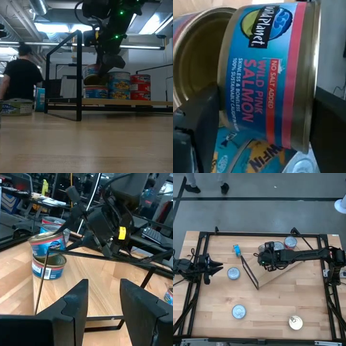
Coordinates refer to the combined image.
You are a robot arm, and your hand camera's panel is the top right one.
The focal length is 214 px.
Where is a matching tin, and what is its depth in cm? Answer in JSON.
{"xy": [183, 64], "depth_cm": 13.1}
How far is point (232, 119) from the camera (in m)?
0.101
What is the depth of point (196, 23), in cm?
13.3
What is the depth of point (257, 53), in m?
0.092
